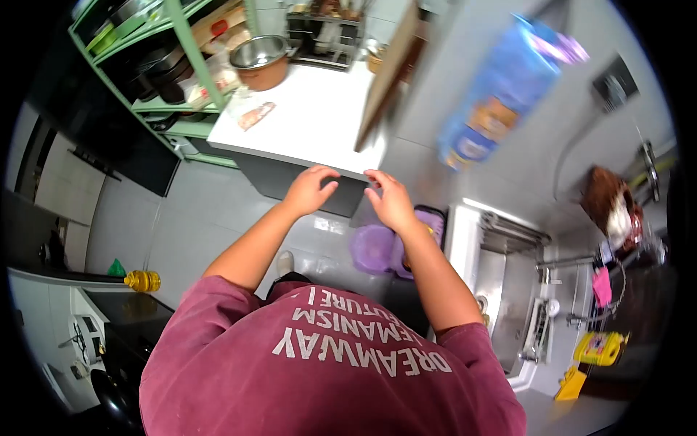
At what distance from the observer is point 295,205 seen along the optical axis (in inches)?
15.69

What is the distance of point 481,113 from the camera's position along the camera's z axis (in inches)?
8.83

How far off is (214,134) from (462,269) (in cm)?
96.9

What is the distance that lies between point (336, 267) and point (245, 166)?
0.848m

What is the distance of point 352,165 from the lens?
68.6 centimetres

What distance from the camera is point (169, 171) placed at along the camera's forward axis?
1239 millimetres

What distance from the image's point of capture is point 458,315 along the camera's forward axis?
1.014 ft

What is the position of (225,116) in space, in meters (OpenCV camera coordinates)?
(-0.434, -0.363, 0.674)

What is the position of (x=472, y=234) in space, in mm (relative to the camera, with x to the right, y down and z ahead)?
(432, 61, 666)

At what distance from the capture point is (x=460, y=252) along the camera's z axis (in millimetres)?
645

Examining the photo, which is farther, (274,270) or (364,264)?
(274,270)

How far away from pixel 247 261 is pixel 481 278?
3.110 feet

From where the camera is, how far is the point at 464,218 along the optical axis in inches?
26.05

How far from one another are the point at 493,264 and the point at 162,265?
1.985 m

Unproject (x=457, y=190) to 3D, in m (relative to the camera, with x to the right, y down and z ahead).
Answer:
(0.377, -0.087, 0.675)

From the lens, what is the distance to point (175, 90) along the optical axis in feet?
2.010

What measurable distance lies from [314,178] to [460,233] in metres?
0.508

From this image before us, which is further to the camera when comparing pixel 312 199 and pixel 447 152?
pixel 312 199

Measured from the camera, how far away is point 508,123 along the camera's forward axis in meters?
0.213

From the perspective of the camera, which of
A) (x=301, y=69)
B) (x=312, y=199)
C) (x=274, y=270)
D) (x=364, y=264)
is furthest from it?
(x=274, y=270)

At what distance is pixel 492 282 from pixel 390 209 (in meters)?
0.798

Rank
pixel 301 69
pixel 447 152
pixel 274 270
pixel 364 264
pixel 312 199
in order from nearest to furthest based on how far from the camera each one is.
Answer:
1. pixel 447 152
2. pixel 312 199
3. pixel 301 69
4. pixel 364 264
5. pixel 274 270

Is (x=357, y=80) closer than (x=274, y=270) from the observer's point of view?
Yes
